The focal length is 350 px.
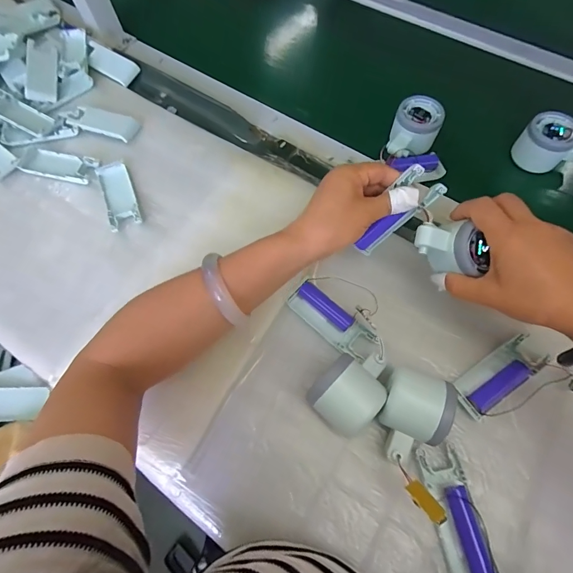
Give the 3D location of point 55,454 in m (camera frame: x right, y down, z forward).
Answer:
(-0.135, 0.098, 0.213)

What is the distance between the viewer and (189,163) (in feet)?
1.509

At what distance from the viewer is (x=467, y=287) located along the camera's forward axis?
1.004 ft

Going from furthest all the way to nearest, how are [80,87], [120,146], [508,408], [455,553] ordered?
[80,87] > [120,146] > [508,408] > [455,553]

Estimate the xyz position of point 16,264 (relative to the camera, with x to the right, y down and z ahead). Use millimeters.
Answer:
(-340, -29, 445)

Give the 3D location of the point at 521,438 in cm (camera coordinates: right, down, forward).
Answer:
(21.9, 14.1, 33.7)

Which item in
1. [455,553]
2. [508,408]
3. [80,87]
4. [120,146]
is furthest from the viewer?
[80,87]

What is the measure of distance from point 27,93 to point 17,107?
39 millimetres

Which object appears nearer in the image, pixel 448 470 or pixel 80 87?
pixel 448 470

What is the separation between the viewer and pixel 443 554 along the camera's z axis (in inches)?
12.16

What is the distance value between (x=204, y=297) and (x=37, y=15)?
25.68 inches

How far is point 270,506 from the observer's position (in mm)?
328

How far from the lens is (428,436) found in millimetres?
303

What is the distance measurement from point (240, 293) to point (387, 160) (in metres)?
0.280

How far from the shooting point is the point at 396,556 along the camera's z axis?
31.5 cm

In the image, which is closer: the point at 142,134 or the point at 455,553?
the point at 455,553

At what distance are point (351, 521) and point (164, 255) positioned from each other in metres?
0.327

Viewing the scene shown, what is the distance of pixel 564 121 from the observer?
1.399 feet

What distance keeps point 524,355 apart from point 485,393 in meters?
0.059

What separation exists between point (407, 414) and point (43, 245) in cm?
46.2

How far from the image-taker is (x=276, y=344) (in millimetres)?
382

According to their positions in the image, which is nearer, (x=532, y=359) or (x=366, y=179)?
(x=366, y=179)

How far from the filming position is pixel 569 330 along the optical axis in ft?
0.839
